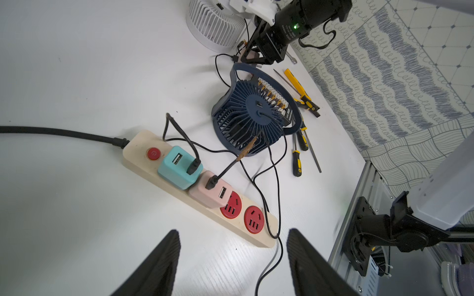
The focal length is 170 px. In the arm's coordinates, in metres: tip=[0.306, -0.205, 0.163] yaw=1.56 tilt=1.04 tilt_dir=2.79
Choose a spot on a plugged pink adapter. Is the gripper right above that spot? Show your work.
Plugged pink adapter: pixel (212, 192)
Where the gripper would land: (175, 237)
Error right in the image ≈ 0.019 m
Error up in the image ≈ 0.043 m
Image right, in the arm's axes = (cos(yaw), sin(yaw)) = (cos(1.56), sin(1.56)) = (0.011, 1.000)
Image up, in the arm's axes = (-sin(yaw), cos(yaw)) = (-1.000, 0.011)
Move = error right × image right + error up × image up = 0.019 × (0.011, 1.000) + 0.043 × (-1.000, 0.011) = (-0.043, 0.019) m
Goal = tip + move = (0.306, -0.205) + (-0.043, 0.019) = (0.263, -0.186) m
Length of the move = √((-0.043)² + 0.019²) = 0.047 m
Lined up (within 0.02 m)? 0.047 ≥ 0.02, so no
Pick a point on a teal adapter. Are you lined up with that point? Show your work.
Teal adapter: pixel (179, 166)
Where the gripper would land: (175, 237)
Error right in the image ≈ -0.022 m (measured parallel to the ground, though from here the point appears right of the landing spot)
Error up in the image ≈ 0.064 m
Image right, in the arm's axes = (cos(yaw), sin(yaw)) = (cos(1.56), sin(1.56)) = (0.011, 1.000)
Image up, in the arm's axes = (-sin(yaw), cos(yaw)) = (-1.000, 0.011)
Move = error right × image right + error up × image up = -0.022 × (0.011, 1.000) + 0.064 × (-1.000, 0.011) = (-0.064, -0.021) m
Goal = tip + move = (0.306, -0.205) + (-0.064, -0.021) = (0.242, -0.226) m
Length of the move = √((-0.064)² + (-0.021)²) = 0.067 m
Lined up (within 0.02 m)? 0.067 ≥ 0.02, so no
